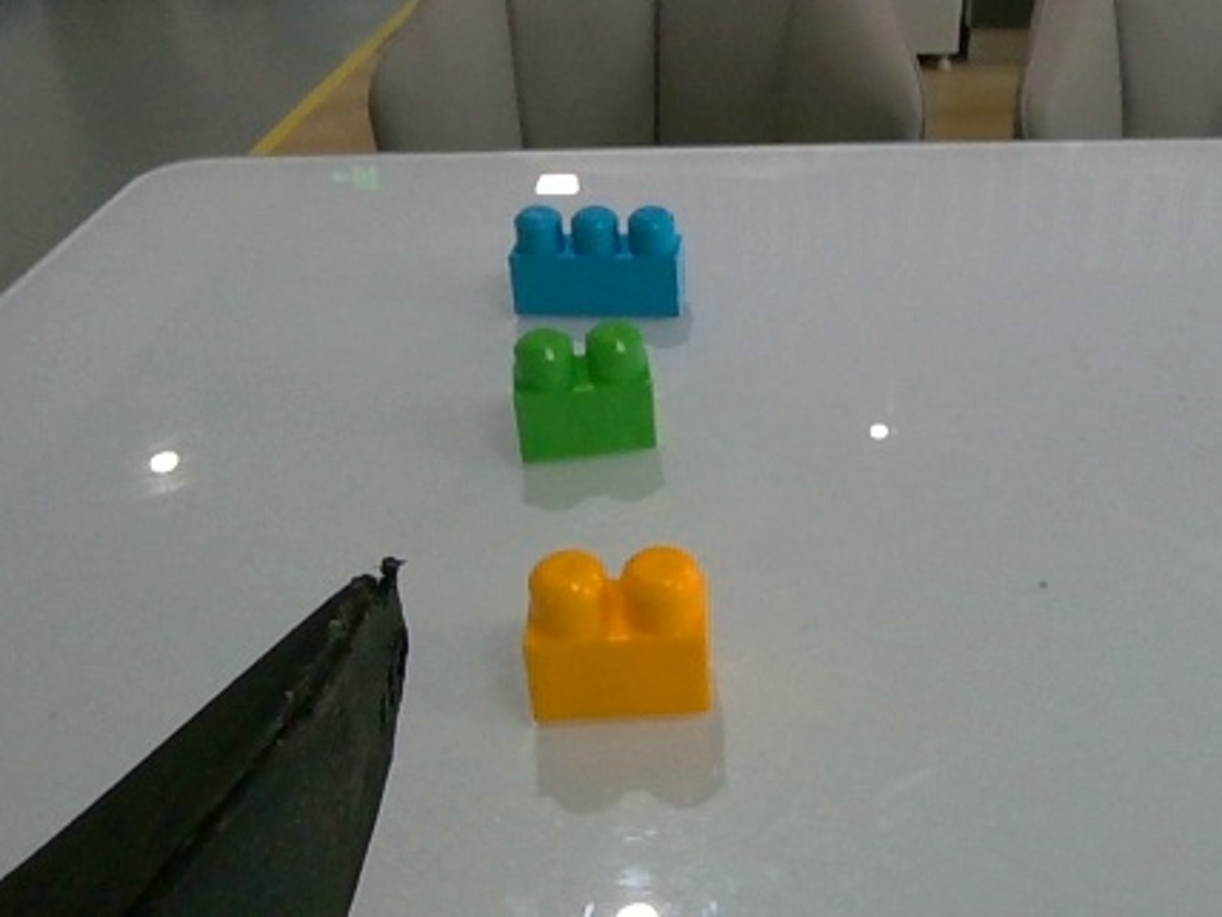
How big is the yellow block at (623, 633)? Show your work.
Physical size ≈ 6.1 cm
Edges: (528, 638), (710, 630)
Apparent size = √((710 - 528)² + (638 - 630)²) = 182 px
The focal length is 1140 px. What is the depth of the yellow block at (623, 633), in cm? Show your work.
Distance from the camera = focal length × physical size / apparent size = 1140 × 6.1 / 182 = 38.2 cm
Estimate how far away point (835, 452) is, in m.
0.541
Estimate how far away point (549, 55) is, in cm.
107.4
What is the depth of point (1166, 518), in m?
0.493
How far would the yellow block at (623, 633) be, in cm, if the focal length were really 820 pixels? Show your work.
Distance from the camera = focal length × physical size / apparent size = 820 × 6.1 / 182 = 27.5 cm
